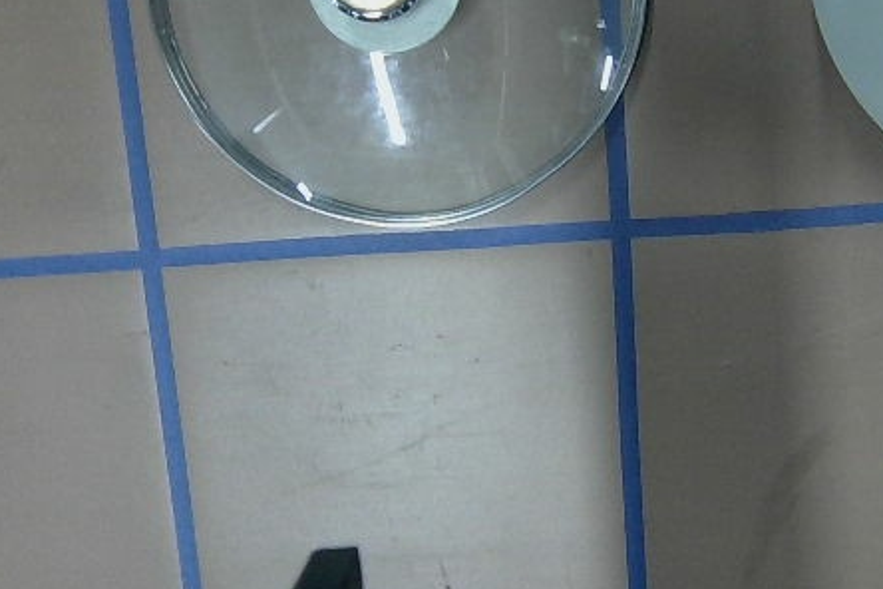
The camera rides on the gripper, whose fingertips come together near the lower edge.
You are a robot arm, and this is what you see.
What is the two-direction offset between the gripper axis and the pot at column 878, row 14? A rough figure will do. Answer in a sentence. Answer: Getting the TCP in line with the pot at column 878, row 14 takes 11 centimetres right and 12 centimetres up.
What is the two-direction offset between the gripper axis and the lid at column 263, row 72? A rough figure will do. Answer in a sentence. Answer: Getting the TCP in line with the lid at column 263, row 72 takes 16 centimetres left and 11 centimetres up.
How much distance separates the camera from the pot at column 878, row 14? A rough figure will do. Answer in a sentence. Answer: In camera coordinates, the pot at column 878, row 14 has a depth of 36 centimetres.
Tell me the distance between the camera and the lid at column 263, row 72. A rough figure will do. Answer in a sentence. Answer: Relative to the camera, the lid at column 263, row 72 sits at a depth of 45 centimetres.
